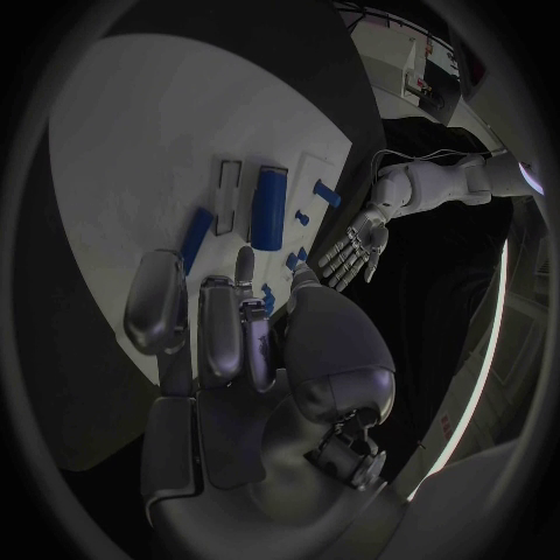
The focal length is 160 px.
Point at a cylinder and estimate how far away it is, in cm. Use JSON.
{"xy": [271, 204], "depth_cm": 13.5}
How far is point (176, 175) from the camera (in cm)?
9.0
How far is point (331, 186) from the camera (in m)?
0.279
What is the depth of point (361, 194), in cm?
50.4
